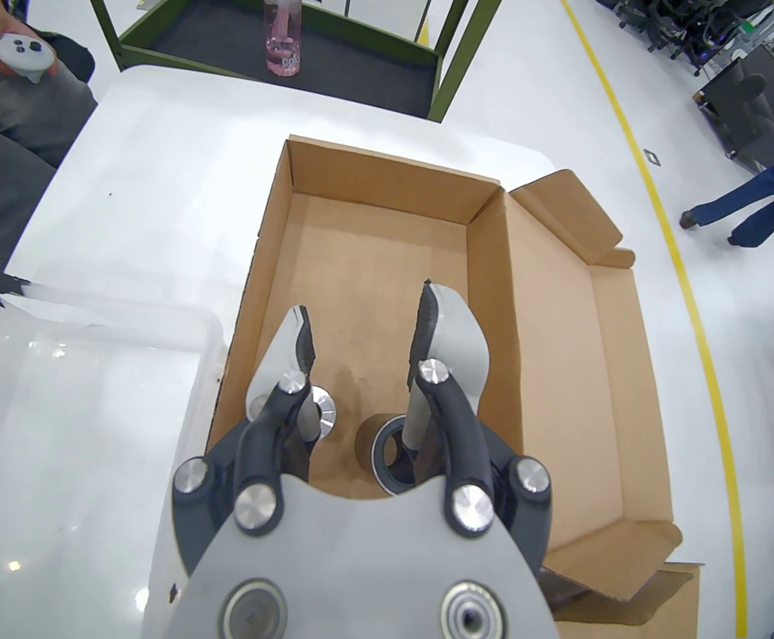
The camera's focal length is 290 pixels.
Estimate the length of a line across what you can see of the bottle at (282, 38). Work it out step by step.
True size ≈ 7.3 cm
Opposite edges: (265, 38), (300, 38)
Size in pixels = 300 - 265 = 35 px
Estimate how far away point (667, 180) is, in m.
1.648
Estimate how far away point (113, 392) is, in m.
0.229
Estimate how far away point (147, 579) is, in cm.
19.5
